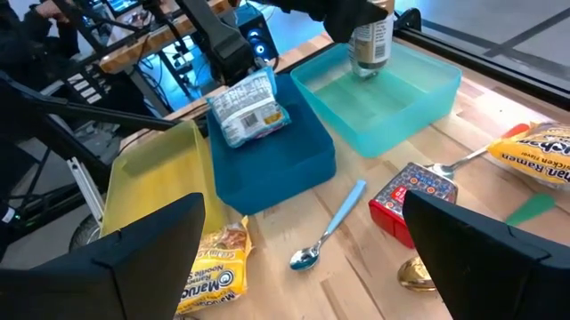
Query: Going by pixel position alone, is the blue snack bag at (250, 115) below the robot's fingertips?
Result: no
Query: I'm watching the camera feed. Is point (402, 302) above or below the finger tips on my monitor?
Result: below
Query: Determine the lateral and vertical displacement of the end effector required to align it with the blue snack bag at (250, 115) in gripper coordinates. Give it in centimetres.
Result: 7.4 to the left and 6.0 down
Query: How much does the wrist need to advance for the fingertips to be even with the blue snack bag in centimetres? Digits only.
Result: 44.0
